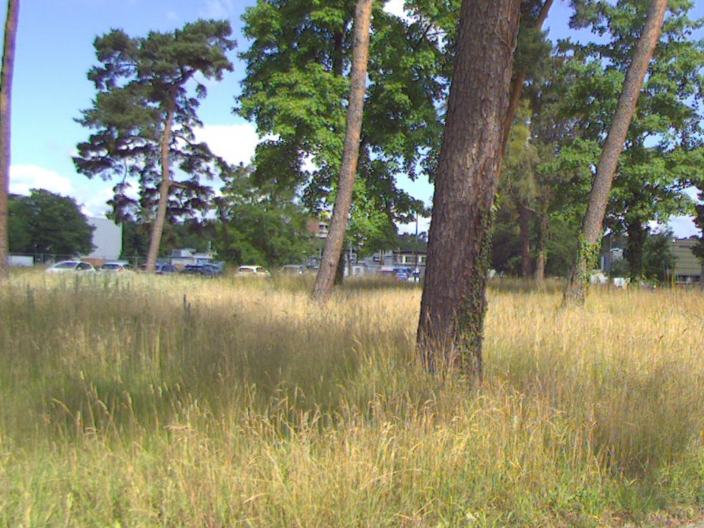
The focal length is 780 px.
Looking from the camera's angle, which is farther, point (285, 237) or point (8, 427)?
point (285, 237)

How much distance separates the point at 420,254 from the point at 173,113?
37908 millimetres

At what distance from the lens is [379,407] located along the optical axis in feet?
16.6

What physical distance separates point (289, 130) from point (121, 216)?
52.3 ft

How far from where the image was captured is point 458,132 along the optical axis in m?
6.46

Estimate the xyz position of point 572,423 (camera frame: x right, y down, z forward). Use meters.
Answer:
(1.43, 0.99, 4.86)

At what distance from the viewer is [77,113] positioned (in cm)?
3804

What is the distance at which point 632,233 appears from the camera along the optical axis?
29.8 meters

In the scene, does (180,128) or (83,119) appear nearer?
(83,119)

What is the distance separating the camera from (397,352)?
6.75 m

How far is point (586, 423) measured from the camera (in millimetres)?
5202

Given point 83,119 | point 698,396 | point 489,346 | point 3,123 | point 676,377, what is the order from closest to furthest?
point 698,396 → point 676,377 → point 489,346 → point 3,123 → point 83,119

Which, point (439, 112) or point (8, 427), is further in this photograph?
point (439, 112)

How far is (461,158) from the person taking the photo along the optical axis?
21.4 feet

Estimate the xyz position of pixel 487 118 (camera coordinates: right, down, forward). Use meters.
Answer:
(1.14, -1.17, 6.42)

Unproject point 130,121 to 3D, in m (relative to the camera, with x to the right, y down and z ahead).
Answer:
(-10.09, -6.29, 38.14)

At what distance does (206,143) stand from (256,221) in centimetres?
1977

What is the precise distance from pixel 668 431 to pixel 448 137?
2.93 meters

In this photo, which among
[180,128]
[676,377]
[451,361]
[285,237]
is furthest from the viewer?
[285,237]

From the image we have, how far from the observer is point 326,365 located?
649 centimetres

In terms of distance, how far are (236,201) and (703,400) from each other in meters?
59.0

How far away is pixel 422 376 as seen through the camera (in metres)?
6.28

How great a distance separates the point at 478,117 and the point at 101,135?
37.4 m
